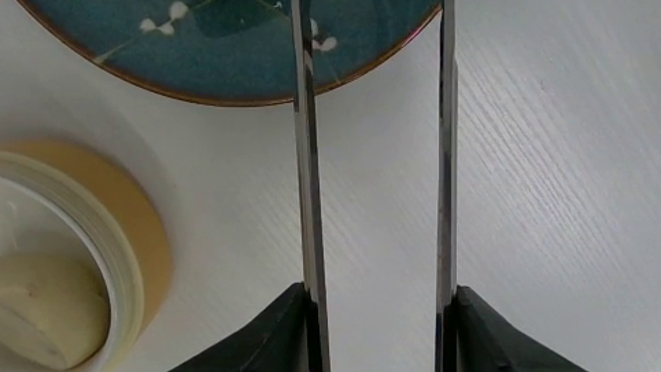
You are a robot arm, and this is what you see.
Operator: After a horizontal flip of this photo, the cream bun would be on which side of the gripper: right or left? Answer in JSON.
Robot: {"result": "right"}
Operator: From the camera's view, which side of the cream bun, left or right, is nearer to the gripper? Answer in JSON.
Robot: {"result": "right"}
